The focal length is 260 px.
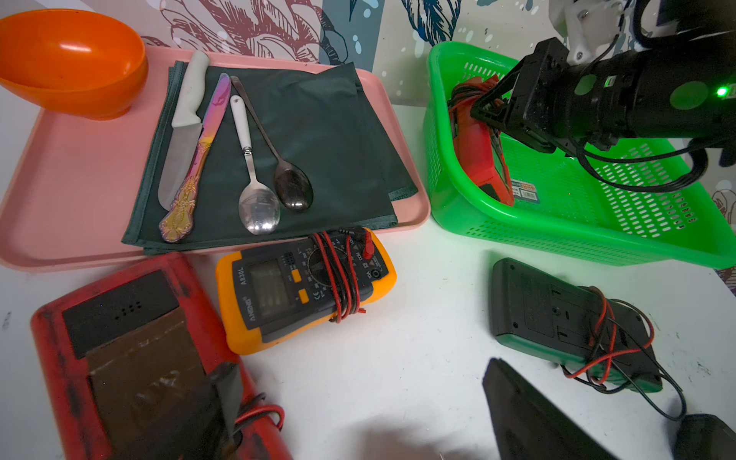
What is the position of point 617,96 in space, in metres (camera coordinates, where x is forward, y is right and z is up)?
(0.178, 0.176, 0.083)

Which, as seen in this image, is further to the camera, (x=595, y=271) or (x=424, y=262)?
(x=595, y=271)

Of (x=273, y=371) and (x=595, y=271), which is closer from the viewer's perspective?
(x=273, y=371)

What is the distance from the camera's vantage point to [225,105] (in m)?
0.31

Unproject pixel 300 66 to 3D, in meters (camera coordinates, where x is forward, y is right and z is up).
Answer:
(0.372, -0.091, 0.215)

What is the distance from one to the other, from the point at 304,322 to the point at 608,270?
16.57 inches

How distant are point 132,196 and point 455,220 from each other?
32.0 cm

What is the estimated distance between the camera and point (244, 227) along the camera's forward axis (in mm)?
247

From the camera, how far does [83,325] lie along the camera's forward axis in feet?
0.52

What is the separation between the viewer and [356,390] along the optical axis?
0.703 feet

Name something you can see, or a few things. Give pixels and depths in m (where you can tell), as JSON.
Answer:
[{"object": "flat red multimeter", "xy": [120, 337], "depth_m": 0.160}, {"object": "orange bowl", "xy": [72, 60], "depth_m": 0.256}, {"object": "green basket", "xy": [557, 243]}, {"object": "pink tray", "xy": [79, 168], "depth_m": 0.238}]

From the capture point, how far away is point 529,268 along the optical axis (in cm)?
28.5

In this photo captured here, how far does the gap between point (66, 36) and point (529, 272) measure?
52.1 centimetres

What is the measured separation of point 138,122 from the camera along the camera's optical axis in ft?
0.90

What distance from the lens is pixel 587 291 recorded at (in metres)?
0.29

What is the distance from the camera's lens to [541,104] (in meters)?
0.21

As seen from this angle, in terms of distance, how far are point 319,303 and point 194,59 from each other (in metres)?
0.32

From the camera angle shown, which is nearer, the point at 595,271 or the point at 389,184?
the point at 389,184
